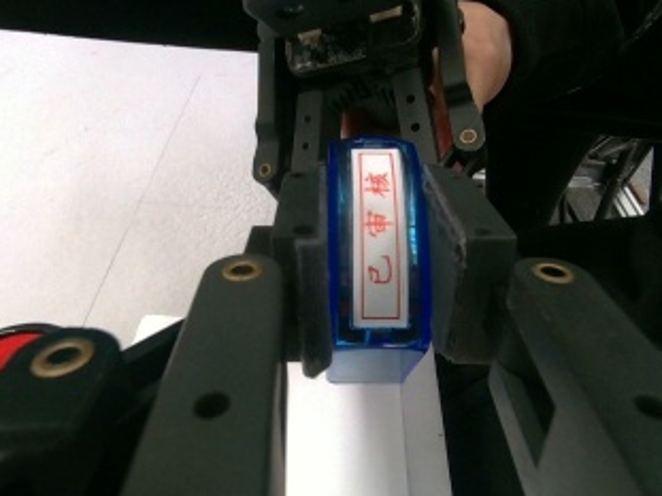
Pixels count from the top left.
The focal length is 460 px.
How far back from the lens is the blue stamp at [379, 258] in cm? I'd estimate 8.9 centimetres.
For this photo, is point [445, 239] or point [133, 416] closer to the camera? Closer: point [133, 416]
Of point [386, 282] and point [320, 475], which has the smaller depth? Going with point [386, 282].
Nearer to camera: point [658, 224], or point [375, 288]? It looks like point [375, 288] is nearer.
